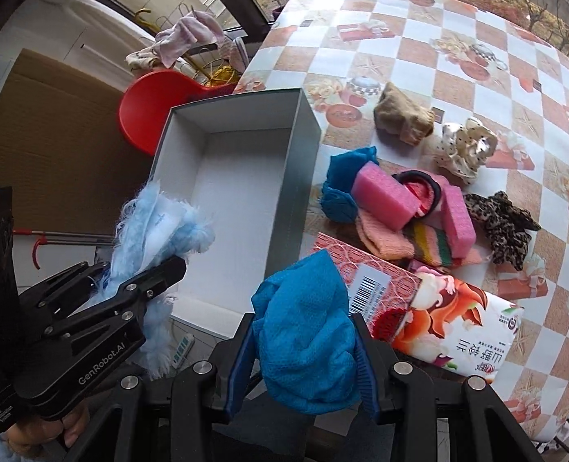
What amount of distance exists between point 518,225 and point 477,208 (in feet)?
0.227

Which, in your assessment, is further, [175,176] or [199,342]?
[199,342]

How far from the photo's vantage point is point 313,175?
335mm

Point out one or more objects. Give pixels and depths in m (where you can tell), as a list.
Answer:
- blue cloth (304, 335): 0.084 m
- worktop (505, 97)

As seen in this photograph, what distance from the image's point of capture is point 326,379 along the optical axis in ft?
0.266

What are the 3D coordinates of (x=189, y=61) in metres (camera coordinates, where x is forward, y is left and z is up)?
(0.844, 0.414, 0.729)

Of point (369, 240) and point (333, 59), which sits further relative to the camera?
point (333, 59)

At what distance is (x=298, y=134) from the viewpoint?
26.1cm

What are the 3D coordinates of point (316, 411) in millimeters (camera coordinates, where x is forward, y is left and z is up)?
(80, -12, -70)

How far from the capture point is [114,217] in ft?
2.881

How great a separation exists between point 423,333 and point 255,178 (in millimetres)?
295

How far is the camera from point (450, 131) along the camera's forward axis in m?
0.232

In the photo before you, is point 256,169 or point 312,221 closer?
point 312,221

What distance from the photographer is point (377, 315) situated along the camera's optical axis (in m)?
0.148

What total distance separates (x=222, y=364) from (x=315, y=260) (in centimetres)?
5.5

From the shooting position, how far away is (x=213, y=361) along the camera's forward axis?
81 mm

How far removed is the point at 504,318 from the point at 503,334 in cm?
1.7

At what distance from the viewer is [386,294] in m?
0.148
